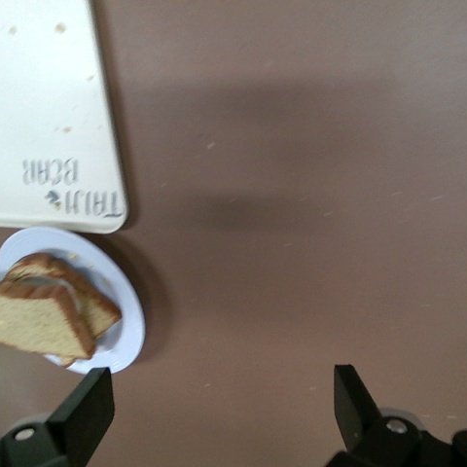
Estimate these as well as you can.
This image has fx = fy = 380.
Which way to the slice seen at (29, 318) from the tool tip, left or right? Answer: Left
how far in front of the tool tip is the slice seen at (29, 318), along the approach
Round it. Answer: Approximately 27 cm
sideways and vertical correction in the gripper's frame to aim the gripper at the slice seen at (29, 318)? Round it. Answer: Left 25 cm, then down 7 cm
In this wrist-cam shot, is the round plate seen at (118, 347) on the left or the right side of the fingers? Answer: Left
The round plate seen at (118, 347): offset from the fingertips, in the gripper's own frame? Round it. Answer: Left 16 cm, then down 13 cm, then forward 32 cm
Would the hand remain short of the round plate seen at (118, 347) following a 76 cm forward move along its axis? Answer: No
